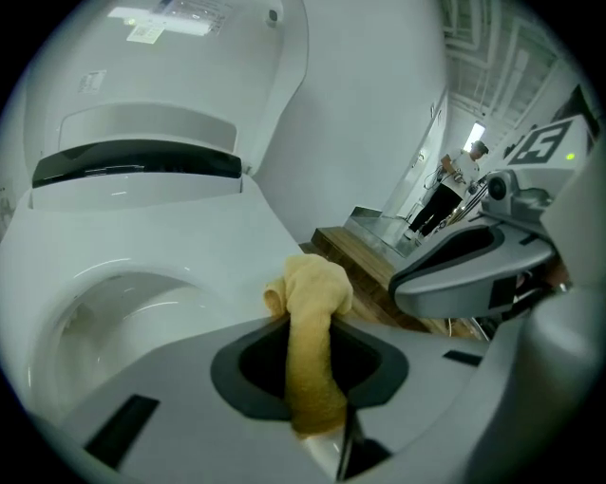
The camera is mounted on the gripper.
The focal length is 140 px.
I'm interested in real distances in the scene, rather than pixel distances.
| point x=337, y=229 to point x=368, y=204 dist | 45 cm. |
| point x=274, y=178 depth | 51 cm. |
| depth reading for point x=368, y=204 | 122 cm. |
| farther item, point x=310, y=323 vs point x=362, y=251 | Point x=362, y=251. |
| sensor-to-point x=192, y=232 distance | 13 cm. |
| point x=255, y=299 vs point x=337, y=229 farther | Point x=337, y=229. |
